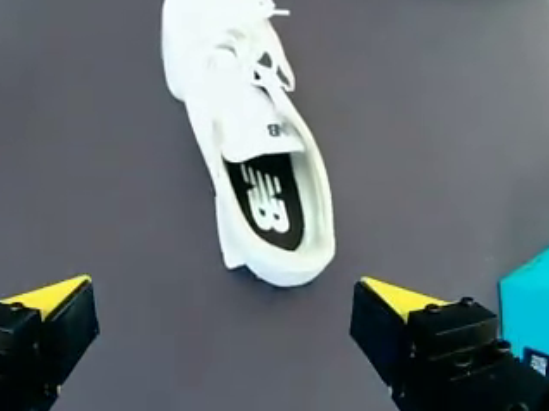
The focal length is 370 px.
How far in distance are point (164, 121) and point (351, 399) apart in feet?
1.119

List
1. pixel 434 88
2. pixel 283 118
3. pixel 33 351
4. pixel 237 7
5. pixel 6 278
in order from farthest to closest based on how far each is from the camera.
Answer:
pixel 434 88
pixel 6 278
pixel 237 7
pixel 283 118
pixel 33 351

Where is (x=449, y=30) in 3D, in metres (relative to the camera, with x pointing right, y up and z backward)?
(0.223, 0.202, -0.372)

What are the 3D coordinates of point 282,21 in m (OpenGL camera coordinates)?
(0.012, 0.189, -0.343)

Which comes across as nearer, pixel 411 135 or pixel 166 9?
pixel 166 9

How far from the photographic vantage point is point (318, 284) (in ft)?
1.114

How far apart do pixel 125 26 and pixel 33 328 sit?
34.3 centimetres

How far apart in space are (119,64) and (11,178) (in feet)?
0.545

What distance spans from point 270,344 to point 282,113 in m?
0.216

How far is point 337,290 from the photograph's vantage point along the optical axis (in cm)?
34.2

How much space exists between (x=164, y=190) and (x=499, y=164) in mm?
375

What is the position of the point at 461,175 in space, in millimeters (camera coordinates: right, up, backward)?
(208, 26, -365)

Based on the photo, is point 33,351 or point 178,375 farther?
point 178,375

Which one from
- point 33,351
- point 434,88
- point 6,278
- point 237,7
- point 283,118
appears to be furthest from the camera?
point 434,88

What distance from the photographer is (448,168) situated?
0.363 meters

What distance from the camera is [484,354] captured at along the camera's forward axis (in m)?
0.066

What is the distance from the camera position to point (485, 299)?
365 mm

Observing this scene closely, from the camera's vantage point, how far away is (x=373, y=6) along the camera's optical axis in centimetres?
35.8

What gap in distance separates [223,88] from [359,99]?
0.538 feet

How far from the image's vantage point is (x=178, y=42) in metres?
0.268

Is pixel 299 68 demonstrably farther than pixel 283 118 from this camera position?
Yes

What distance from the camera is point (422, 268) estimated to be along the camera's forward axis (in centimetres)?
35.5

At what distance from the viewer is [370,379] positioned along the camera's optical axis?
0.344 meters
